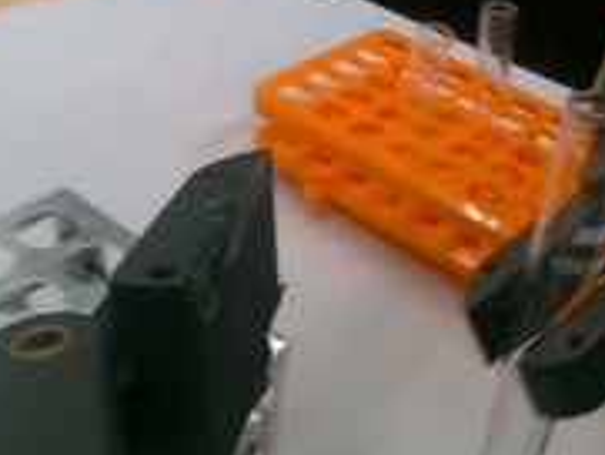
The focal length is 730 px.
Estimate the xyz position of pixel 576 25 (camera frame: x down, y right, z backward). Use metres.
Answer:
(-0.316, 0.428, -1.076)

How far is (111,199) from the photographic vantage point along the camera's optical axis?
0.372 m

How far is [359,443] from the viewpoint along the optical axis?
27.7 centimetres

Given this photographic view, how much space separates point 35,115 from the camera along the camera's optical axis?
0.420m

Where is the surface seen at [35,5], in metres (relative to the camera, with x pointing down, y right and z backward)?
(-0.154, -0.182, -0.520)

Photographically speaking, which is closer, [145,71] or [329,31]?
[145,71]

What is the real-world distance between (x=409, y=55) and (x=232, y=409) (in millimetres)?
365

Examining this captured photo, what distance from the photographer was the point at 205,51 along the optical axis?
497 millimetres

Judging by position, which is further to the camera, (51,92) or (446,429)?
(51,92)

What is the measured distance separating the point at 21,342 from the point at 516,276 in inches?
4.04

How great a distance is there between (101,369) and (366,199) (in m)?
0.296

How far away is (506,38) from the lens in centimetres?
32.2

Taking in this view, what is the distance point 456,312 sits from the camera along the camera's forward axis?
333 mm

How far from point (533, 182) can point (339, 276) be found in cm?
10.2

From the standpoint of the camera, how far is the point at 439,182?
0.327m

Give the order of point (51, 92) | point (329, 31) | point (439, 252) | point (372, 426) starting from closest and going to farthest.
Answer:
point (372, 426), point (439, 252), point (51, 92), point (329, 31)

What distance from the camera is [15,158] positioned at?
0.389m

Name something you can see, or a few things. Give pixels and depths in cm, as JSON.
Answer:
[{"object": "tube", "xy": [559, 245], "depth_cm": 14.0}, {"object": "orange rack", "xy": [359, 122], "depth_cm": 35.9}]
